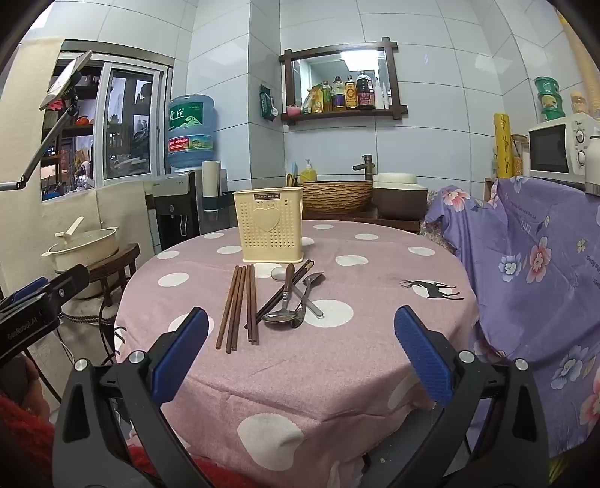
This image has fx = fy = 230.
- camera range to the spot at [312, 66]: 118.6 cm.
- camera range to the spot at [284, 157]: 143.5 cm.
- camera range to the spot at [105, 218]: 79.6 cm.
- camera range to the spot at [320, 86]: 114.5 cm.
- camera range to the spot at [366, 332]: 25.2 cm.
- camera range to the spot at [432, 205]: 81.1 cm.
